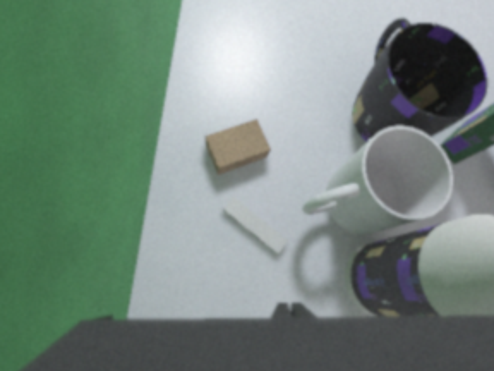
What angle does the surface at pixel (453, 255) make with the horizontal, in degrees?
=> 64
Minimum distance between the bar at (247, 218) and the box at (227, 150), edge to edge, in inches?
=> 1.0
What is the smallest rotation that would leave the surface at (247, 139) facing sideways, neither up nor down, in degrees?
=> 90
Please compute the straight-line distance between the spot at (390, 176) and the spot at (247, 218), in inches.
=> 6.0
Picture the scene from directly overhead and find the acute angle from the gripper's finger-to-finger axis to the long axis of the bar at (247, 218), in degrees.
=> 38
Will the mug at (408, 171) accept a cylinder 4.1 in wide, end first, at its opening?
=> no
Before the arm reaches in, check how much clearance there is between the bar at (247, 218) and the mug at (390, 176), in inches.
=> 1.3
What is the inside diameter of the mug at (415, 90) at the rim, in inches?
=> 3.6
